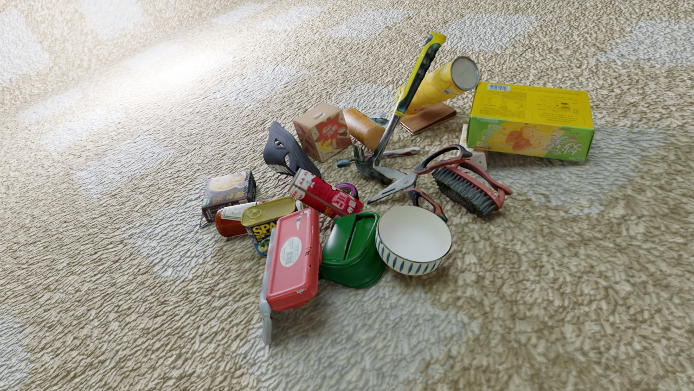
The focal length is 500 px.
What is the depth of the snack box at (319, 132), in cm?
114.3
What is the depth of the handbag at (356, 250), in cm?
82.3
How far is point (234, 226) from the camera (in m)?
0.938
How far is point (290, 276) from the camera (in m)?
0.743
